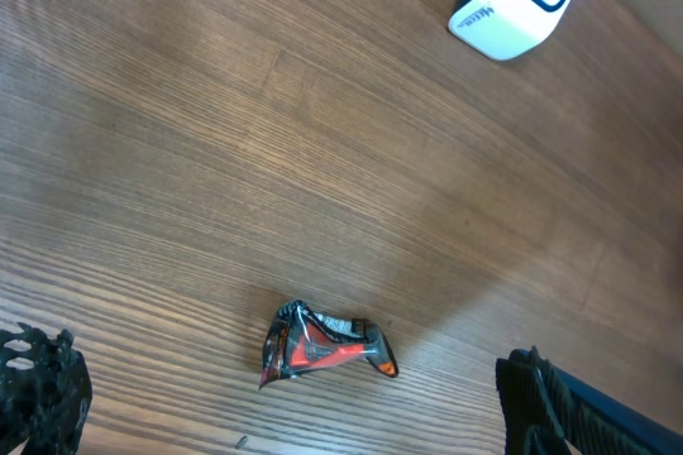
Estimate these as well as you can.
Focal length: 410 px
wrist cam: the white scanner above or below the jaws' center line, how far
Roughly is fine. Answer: Jog 75mm up.
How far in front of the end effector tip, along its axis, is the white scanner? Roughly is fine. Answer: Something like 363mm.
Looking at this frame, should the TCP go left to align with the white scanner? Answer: No
